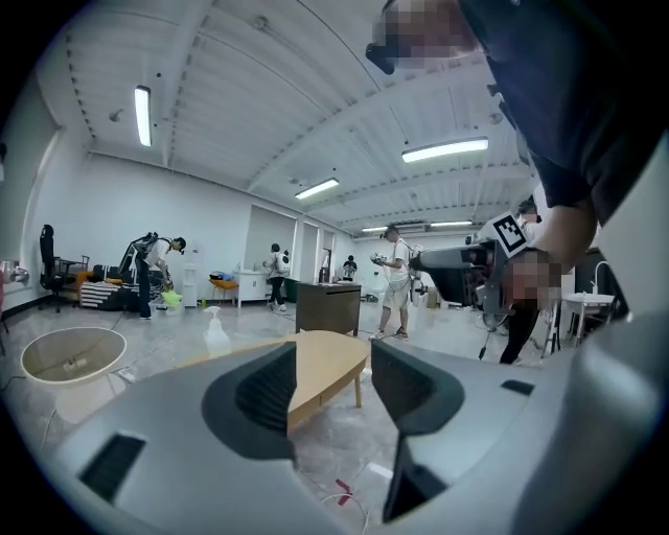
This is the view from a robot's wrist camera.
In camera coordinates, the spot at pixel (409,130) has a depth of 163 centimeters.
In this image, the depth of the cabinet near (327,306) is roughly 163 centimeters.
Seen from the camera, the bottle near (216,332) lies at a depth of 39 centimeters.
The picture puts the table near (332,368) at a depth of 65 centimeters.
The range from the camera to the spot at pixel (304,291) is 177 centimeters.
